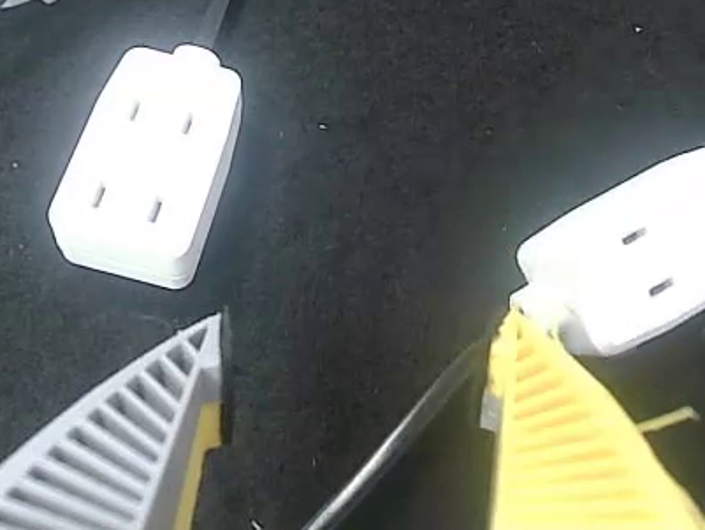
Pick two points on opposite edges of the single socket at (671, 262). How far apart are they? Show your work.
Actual size: about 3.0 cm
Edge pixels: (627, 181), (699, 312)
Size in the image = sqrt((699 - 627)^2 + (312 - 181)^2) = 149 px
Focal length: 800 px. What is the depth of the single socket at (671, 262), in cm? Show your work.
Distance from the camera = focal length * actual size / size in the image = 800 * 3.0 / 149 = 16.1 cm
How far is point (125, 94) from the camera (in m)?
0.171
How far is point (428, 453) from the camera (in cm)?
16.6
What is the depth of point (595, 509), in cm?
8.7
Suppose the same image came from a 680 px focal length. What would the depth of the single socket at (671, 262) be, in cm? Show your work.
Distance from the camera = focal length * actual size / size in the image = 680 * 3.0 / 149 = 13.7 cm
